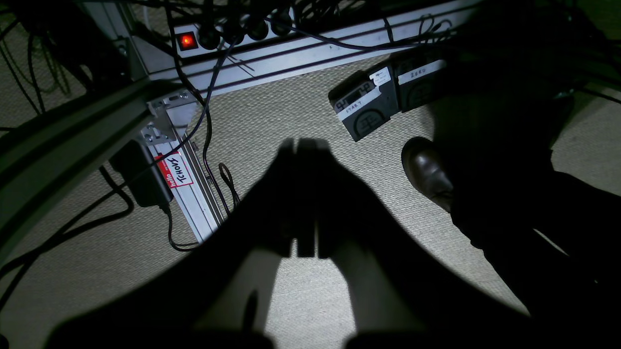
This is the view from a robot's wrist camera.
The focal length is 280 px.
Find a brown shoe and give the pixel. column 426, row 168
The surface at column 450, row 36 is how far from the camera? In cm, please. 51.3
